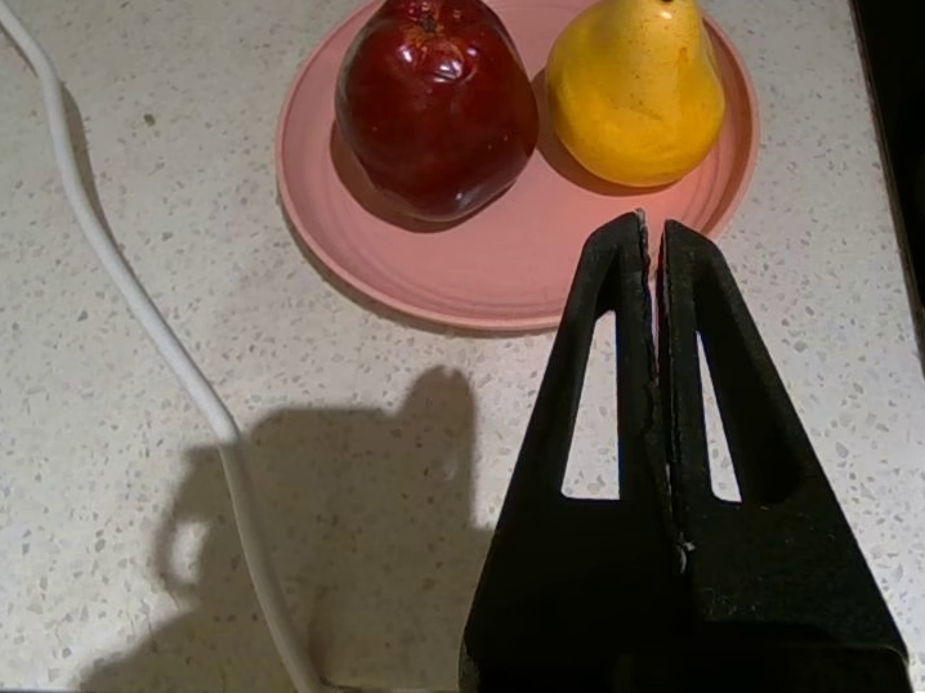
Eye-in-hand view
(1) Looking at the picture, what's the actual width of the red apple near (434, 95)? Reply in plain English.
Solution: Maybe 2.7 in.
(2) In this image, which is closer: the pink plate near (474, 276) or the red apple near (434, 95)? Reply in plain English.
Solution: That's the red apple.
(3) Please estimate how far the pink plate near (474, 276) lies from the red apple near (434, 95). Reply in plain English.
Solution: Straight line: 3.1 in.
